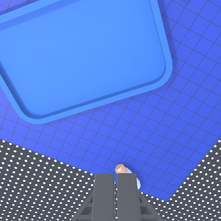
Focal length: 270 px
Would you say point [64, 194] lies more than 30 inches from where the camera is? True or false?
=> True.
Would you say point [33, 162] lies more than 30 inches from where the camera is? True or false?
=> True.
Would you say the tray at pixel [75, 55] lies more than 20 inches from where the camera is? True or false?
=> False.
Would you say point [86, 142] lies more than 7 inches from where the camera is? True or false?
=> True.
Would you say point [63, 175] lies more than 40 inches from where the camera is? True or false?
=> True.
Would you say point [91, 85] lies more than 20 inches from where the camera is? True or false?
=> False.
